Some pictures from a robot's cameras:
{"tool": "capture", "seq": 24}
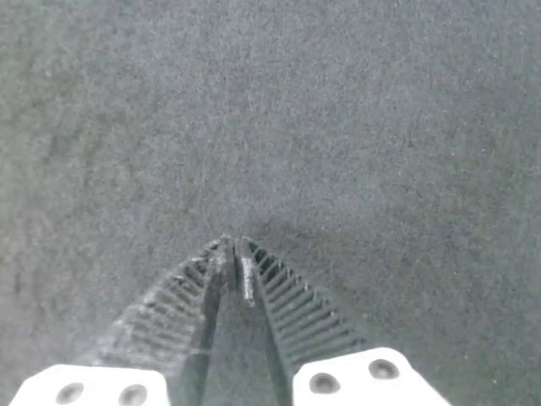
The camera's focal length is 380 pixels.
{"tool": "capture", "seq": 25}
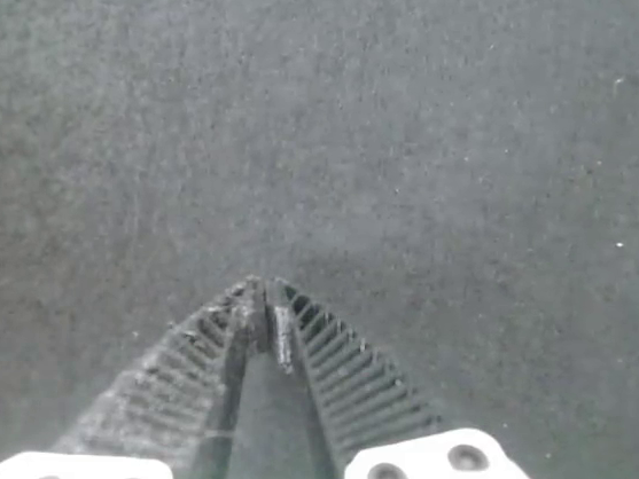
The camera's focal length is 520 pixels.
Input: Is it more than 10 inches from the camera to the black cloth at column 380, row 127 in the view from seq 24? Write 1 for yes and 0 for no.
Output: 0
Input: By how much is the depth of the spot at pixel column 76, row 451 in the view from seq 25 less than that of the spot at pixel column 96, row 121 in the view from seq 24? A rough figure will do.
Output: 2 inches
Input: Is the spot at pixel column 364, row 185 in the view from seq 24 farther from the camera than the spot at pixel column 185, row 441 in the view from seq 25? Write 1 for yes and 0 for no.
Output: 1
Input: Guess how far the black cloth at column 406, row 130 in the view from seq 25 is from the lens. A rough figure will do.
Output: around 6 inches
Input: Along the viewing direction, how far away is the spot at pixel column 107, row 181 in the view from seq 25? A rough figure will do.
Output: around 5 inches
